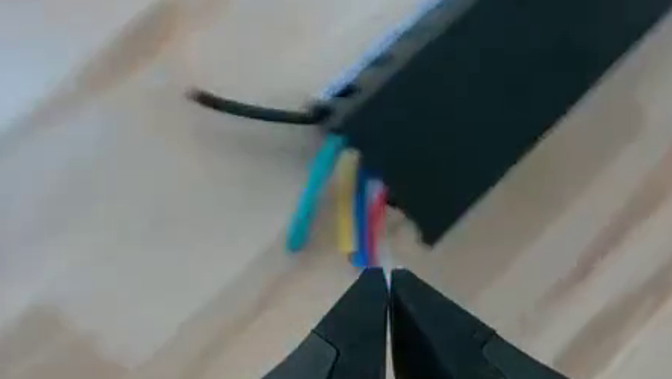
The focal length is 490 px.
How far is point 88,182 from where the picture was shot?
0.165 meters

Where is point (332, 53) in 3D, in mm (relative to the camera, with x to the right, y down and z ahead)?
(-1, -50, 182)

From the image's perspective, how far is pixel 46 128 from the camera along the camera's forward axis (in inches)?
6.22

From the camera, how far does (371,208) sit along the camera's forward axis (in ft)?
0.649

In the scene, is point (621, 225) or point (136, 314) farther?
point (621, 225)

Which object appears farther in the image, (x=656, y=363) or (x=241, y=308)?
(x=656, y=363)

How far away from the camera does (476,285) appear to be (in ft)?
0.723

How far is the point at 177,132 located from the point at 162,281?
0.178ft

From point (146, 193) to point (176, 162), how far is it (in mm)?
15

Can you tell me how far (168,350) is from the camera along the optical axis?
0.183m

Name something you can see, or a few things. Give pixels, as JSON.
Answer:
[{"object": "cables", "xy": [342, 208]}]

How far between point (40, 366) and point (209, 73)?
0.119 m

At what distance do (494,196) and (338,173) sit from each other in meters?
0.073

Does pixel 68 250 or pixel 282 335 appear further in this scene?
pixel 282 335

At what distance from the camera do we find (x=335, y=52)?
18.2 centimetres

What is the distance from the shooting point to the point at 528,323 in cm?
23.4

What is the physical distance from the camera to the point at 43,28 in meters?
0.153

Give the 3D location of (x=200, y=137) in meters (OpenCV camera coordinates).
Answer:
(-0.048, -0.018, 0.173)
